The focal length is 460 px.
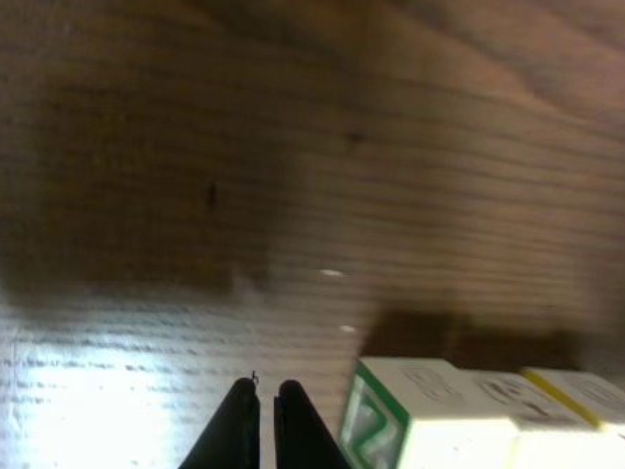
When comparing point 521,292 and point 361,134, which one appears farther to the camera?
point 521,292

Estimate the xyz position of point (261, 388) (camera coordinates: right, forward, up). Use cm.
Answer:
(-1.4, 12.3, -4.2)

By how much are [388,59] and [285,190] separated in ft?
0.131

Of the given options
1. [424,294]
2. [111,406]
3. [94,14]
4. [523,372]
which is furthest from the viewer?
[523,372]

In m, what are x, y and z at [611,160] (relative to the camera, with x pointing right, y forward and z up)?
(0.089, 0.146, 0.022)

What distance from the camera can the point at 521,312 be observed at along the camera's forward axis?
0.490 feet

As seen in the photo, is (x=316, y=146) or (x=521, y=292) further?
(x=521, y=292)

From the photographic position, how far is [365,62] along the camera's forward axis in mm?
111

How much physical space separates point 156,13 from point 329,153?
49mm

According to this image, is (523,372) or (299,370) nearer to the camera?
(299,370)

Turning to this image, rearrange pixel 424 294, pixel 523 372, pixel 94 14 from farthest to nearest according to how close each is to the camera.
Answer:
pixel 523 372, pixel 424 294, pixel 94 14

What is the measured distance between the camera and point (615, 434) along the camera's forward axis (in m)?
0.130

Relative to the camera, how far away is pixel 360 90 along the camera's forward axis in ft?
0.367

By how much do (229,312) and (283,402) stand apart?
0.038 m

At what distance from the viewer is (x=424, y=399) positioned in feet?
0.381

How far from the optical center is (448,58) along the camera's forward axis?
118 millimetres

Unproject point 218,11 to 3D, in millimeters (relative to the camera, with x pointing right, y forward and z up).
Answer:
(-20, 96, 47)

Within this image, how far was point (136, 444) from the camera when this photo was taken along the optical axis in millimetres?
114

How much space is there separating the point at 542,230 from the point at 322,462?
0.112m

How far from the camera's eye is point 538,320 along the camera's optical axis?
0.501ft

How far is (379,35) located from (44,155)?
0.080m

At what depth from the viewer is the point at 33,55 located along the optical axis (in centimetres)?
8.5
